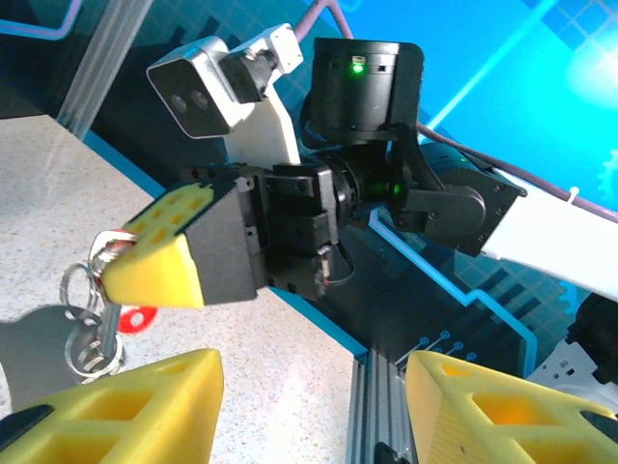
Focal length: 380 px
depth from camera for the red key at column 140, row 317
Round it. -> Close to 17 centimetres.
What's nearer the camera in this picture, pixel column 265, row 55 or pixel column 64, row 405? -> Pixel column 64, row 405 is closer to the camera.
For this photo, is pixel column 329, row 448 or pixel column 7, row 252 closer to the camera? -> Pixel column 7, row 252 sits closer.
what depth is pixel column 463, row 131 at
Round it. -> I'd estimate 60 centimetres.
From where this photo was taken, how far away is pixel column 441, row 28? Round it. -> Looks like 55 centimetres.
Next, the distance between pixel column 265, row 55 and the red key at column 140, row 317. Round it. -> My estimate is 14 centimetres.
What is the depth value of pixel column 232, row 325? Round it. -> Depth: 57 centimetres.
